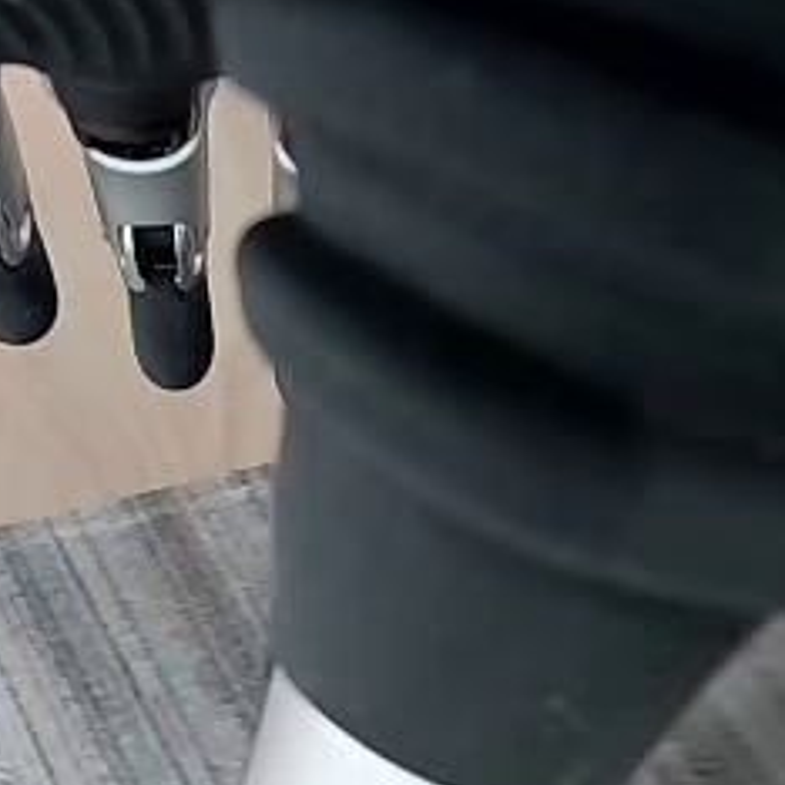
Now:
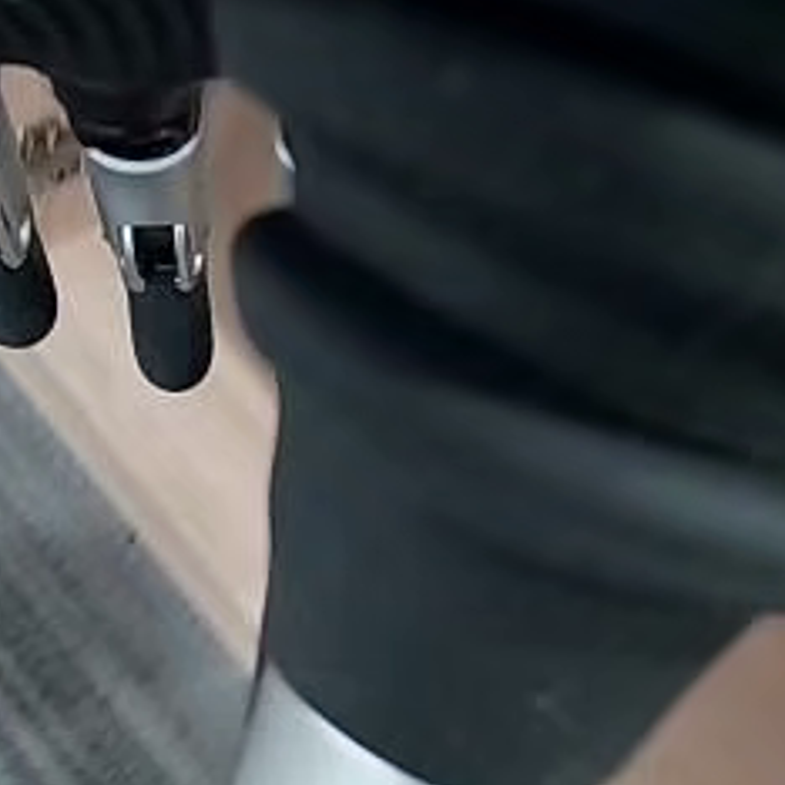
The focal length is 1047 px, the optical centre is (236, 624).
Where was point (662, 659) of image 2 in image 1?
on the gripper
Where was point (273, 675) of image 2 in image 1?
on the gripper
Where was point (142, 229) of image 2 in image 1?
on the gripper
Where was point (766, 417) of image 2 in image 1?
on the gripper
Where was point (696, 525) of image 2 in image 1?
on the gripper
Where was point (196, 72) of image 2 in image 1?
on the gripper
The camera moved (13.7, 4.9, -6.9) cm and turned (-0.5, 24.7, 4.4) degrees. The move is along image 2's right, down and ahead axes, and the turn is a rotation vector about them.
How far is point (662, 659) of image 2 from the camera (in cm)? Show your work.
Same point in image 1: it moves with the camera, so can't triangulate
Estimated depth ≈ 6.2 cm
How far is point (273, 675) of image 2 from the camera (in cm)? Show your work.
Same point in image 1: it moves with the camera, so can't triangulate
Estimated depth ≈ 7.5 cm
